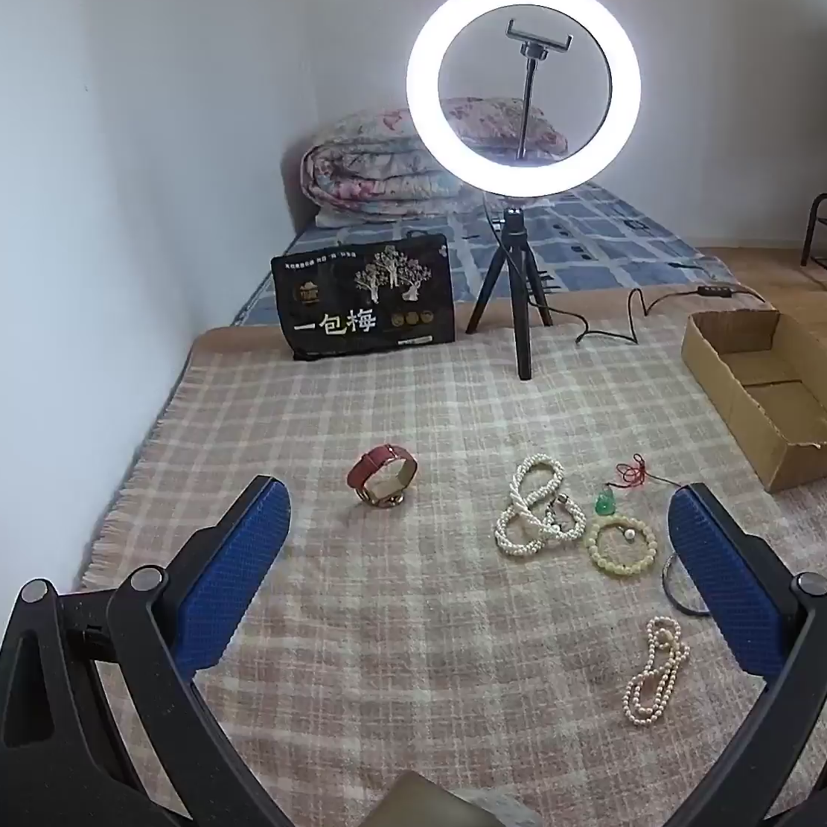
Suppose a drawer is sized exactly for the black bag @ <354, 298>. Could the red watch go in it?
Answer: yes
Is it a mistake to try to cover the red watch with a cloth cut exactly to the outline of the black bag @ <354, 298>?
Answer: no
